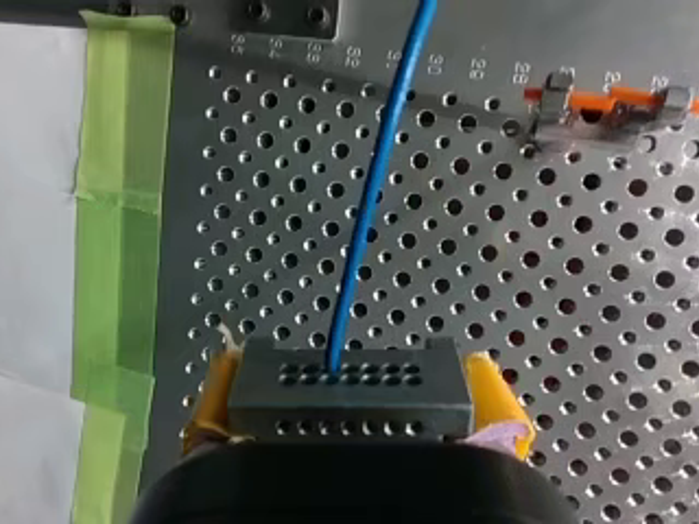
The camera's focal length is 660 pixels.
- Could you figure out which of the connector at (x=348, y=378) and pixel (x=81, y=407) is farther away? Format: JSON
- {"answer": "pixel (x=81, y=407)"}
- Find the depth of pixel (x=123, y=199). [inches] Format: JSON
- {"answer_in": 14.2}
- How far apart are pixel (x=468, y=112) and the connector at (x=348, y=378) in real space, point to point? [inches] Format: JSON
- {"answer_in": 9.0}
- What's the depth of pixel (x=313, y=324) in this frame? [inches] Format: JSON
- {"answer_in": 13.7}
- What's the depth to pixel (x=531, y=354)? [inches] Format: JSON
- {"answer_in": 12.8}
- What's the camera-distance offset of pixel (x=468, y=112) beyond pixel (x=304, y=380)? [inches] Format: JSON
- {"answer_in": 7.9}
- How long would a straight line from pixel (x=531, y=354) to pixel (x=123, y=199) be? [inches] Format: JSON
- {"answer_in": 9.1}
